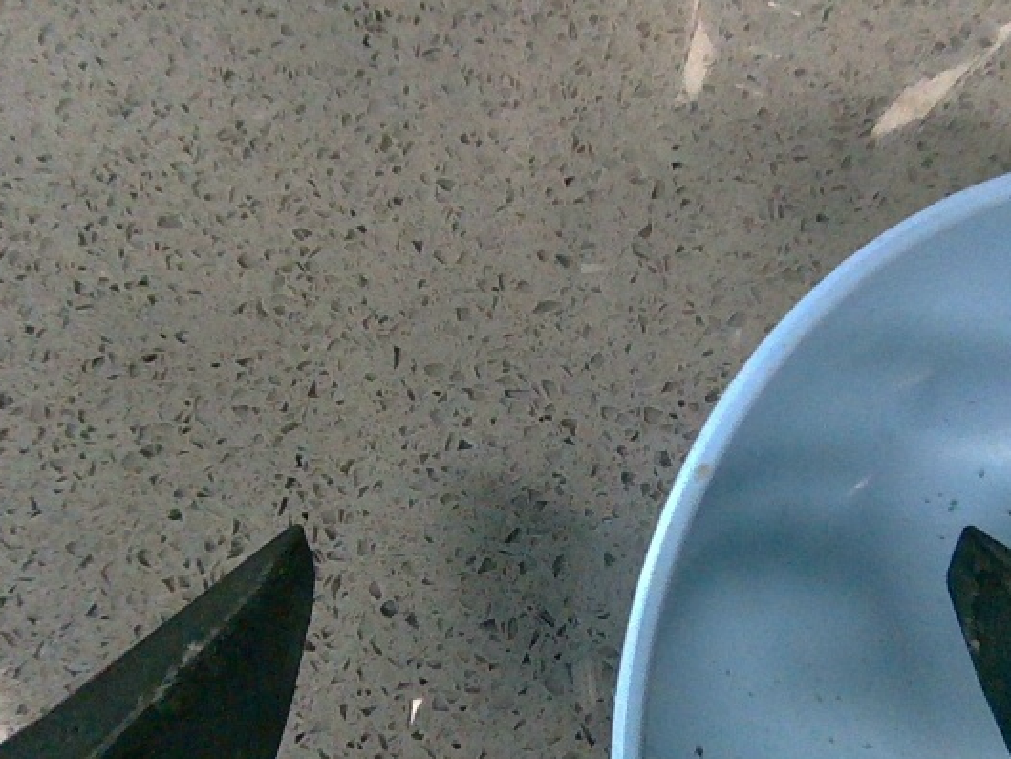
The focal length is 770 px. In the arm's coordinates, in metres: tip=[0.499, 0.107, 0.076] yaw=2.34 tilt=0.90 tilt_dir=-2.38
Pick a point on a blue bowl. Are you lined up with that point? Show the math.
Blue bowl: at (966, 377)
Going straight down, the gripper lands at: (618, 554)
Gap right in the image ≈ 0.057 m
Gap up in the image ≈ 0.030 m
Image right, in the arm's axes = (cos(yaw), sin(yaw)) = (cos(2.34), sin(2.34)) = (-0.696, 0.718)
Image up, in the arm's axes = (-sin(yaw), cos(yaw)) = (-0.718, -0.696)
Move = gap right × image right + gap up × image up = 0.057 × (-0.696, 0.718) + 0.030 × (-0.718, -0.696) = (-0.061, 0.020) m
New position = tip + move = (0.499, 0.107) + (-0.061, 0.020) = (0.438, 0.127) m
Length of the move = √((-0.061)² + 0.020²) = 0.064 m
Lined up (within 0.02 m)? 0.064 ≥ 0.02, so no
